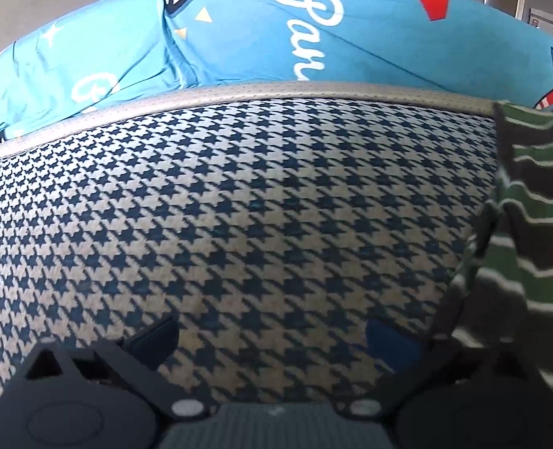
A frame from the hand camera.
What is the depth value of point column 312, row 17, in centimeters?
~30.6 cm
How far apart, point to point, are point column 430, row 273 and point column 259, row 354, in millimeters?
~121 mm
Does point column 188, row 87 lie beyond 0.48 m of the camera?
no
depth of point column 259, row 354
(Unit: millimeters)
~151 mm
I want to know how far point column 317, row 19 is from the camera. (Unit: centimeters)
~30.8 cm
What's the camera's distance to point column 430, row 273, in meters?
~0.180 m
